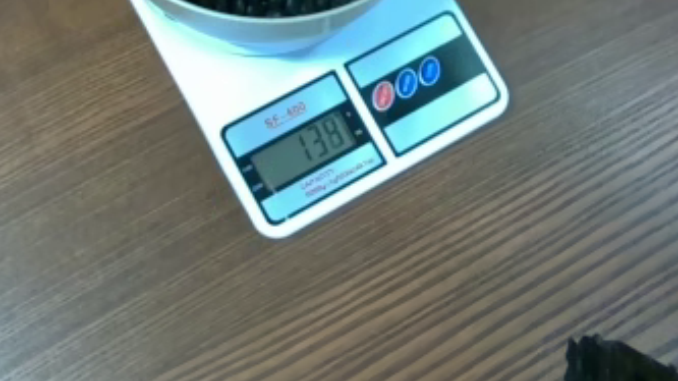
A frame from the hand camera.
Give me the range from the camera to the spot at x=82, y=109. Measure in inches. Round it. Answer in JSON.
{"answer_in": 13}

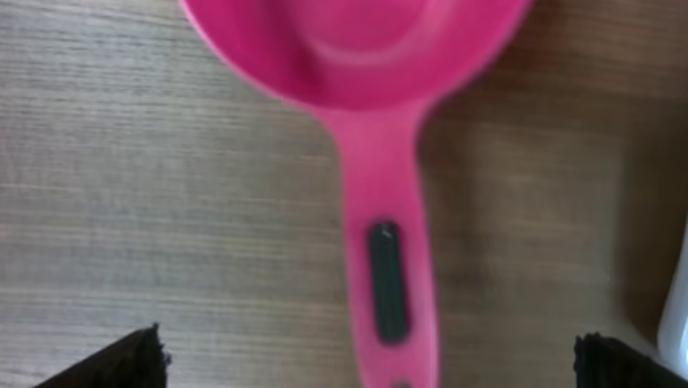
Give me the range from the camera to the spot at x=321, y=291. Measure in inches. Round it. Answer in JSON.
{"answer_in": 7}

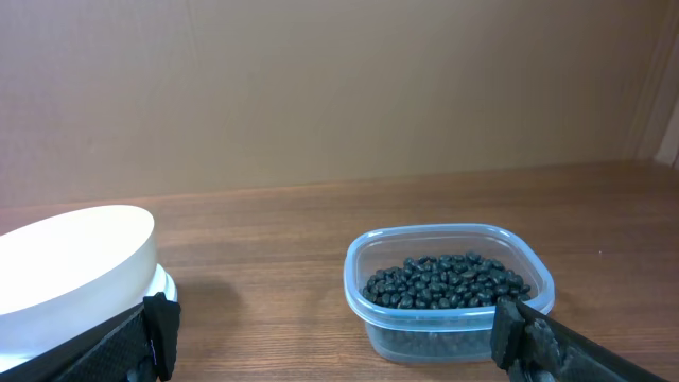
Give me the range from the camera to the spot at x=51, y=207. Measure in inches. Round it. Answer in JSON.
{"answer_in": 26}

